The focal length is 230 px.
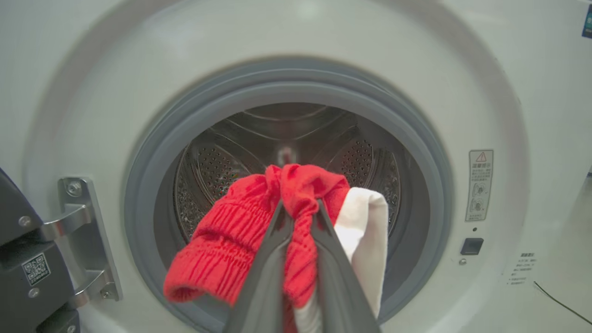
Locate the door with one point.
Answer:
[28,268]

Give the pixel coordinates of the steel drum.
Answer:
(296, 129)

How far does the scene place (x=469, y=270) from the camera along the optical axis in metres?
0.23

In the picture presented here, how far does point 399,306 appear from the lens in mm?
241

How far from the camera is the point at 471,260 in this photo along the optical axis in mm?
227

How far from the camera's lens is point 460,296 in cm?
23.7
